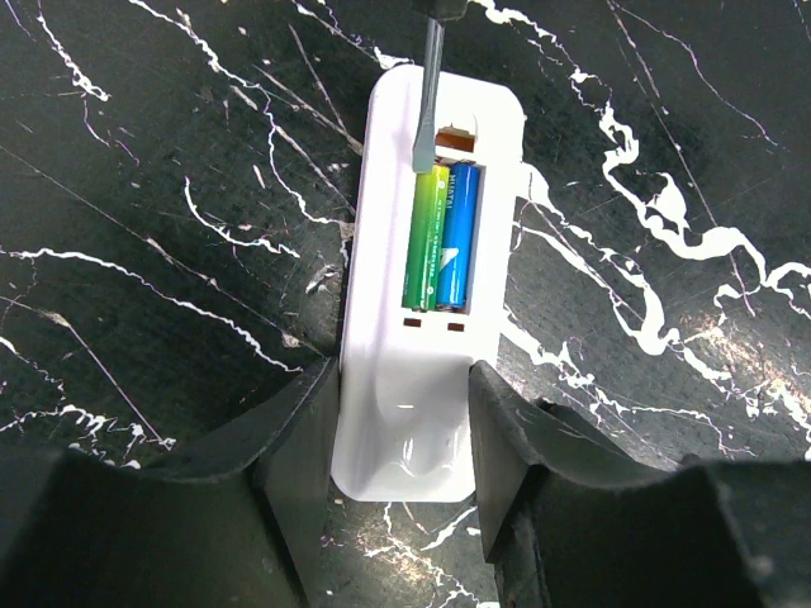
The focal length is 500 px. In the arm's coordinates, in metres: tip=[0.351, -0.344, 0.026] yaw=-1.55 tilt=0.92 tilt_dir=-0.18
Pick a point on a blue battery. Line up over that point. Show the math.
Blue battery: pixel (463, 189)
Spot straight below the gripper: (401, 372)
Offset right in the picture ≈ 0.017 m
Offset up in the picture ≈ 0.055 m
Picture right, in the arm's axes = (cos(yaw), sin(yaw)) = (cos(-1.55), sin(-1.55)) = (0.021, -1.000)
Picture up, in the arm's axes = (-sin(yaw), cos(yaw)) = (1.000, 0.021)
Move = offset right · picture right + offset up · picture up = 0.017 · (0.021, -1.000) + 0.055 · (1.000, 0.021) = (0.055, -0.016) m
Goal = tip + move = (0.351, -0.344) + (0.055, -0.016) = (0.406, -0.360) m
Distance to move = √(0.055² + (-0.016)²) = 0.057 m
Lined up before the move (within 0.02 m)? 0.057 ≥ 0.02, so no
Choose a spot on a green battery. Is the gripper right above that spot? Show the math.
Green battery: pixel (432, 184)
Spot straight below the gripper: (401, 372)
Offset right in the picture ≈ 0.007 m
Offset up in the picture ≈ 0.055 m
Picture right, in the arm's axes = (cos(yaw), sin(yaw)) = (cos(-1.55), sin(-1.55)) = (0.021, -1.000)
Picture up, in the arm's axes = (-sin(yaw), cos(yaw)) = (1.000, 0.021)
Move = offset right · picture right + offset up · picture up = 0.007 · (0.021, -1.000) + 0.055 · (1.000, 0.021) = (0.055, -0.006) m
Goal = tip + move = (0.351, -0.344) + (0.055, -0.006) = (0.406, -0.350) m
Distance to move = √(0.055² + (-0.006)²) = 0.055 m
Lined up (within 0.02 m)? 0.055 ≥ 0.02, so no
